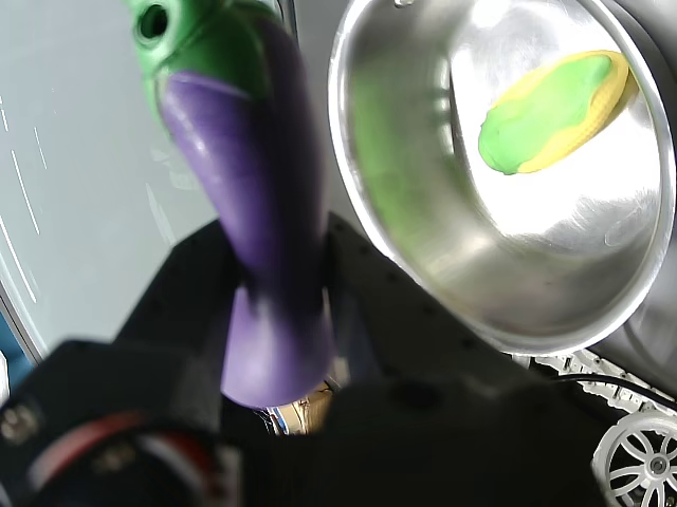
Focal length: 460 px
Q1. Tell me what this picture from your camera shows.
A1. It shows a toy eggplant held in my gripper next to a metal pot that has a toy corn cob in it.

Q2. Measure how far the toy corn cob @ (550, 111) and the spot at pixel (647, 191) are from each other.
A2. Around 8.0 cm.

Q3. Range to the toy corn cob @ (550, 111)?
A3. Around 21.4 cm.

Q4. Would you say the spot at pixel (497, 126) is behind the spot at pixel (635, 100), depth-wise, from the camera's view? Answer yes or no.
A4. Yes.

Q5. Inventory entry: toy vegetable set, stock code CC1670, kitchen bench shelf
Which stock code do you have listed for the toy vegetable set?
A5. CC1670

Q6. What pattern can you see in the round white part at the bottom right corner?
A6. It has spokes radiating out from a central hub, like a wheel.

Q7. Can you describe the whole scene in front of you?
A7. My dark gripper is holding a purple toy eggplant with a green top, close to the camera. Beside it is a shiny metal pot with a yellow and green toy corn cob inside. A pale grey surface is on the left, and some white parts and a black cable show at the bottom right.

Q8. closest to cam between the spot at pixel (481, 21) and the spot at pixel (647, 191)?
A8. The spot at pixel (647, 191).

